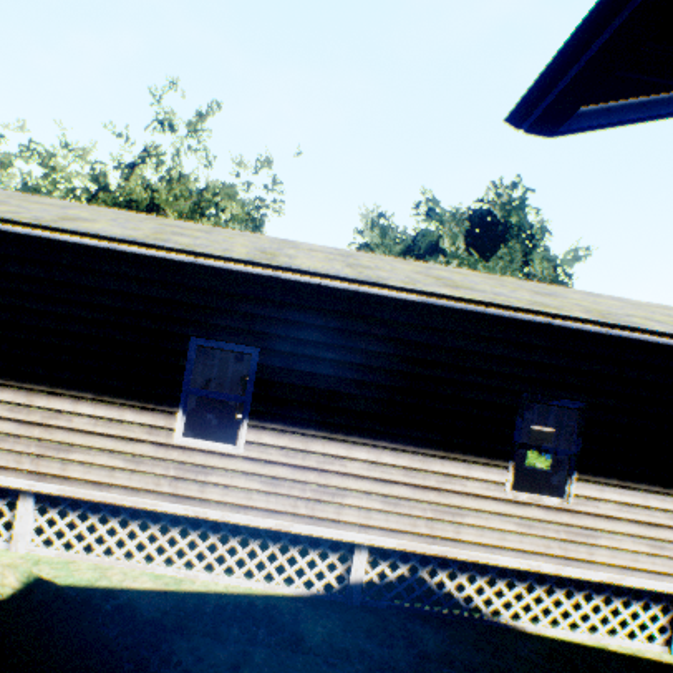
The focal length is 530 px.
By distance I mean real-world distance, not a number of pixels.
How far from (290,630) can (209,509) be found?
2.12 m

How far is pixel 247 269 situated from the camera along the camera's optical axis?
674 centimetres

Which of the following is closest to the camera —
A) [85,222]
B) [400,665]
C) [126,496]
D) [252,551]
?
[400,665]

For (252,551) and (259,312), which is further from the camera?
(252,551)

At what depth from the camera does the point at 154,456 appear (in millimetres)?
7480

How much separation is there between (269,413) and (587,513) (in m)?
5.03

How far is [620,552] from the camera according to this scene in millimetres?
8033

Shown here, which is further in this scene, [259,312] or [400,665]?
[259,312]

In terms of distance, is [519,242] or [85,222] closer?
[85,222]

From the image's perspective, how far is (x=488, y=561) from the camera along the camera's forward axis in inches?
303

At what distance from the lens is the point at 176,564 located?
7384mm

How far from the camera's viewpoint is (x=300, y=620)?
21.6ft

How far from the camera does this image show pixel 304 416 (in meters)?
7.79

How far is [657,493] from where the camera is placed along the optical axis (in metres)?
8.21

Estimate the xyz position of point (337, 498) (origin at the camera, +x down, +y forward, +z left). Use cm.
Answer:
(243, 769, -1)

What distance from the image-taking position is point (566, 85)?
3.36 m

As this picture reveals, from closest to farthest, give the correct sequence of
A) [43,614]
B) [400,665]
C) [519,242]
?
1. [43,614]
2. [400,665]
3. [519,242]

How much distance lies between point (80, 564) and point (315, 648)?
372cm

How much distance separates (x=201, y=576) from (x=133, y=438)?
7.51 ft

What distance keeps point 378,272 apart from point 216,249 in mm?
2516

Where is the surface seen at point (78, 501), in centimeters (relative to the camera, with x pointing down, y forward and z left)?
(245, 737, 384)

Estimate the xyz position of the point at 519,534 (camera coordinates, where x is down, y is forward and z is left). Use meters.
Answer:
(3.00, 7.91, -2.75)

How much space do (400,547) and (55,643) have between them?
17.0 ft
